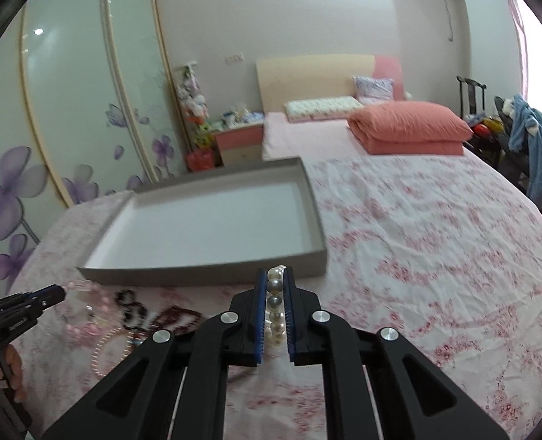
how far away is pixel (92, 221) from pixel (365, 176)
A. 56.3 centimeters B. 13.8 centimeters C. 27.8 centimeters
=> A. 56.3 centimeters
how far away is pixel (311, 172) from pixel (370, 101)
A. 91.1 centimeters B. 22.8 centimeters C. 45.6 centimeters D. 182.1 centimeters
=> D. 182.1 centimeters
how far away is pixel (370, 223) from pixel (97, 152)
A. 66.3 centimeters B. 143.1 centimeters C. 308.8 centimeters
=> B. 143.1 centimeters
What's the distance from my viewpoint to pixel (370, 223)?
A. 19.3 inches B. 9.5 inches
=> B. 9.5 inches
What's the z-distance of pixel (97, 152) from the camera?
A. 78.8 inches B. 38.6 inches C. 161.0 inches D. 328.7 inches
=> B. 38.6 inches
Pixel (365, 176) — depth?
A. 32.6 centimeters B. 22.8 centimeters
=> A. 32.6 centimeters
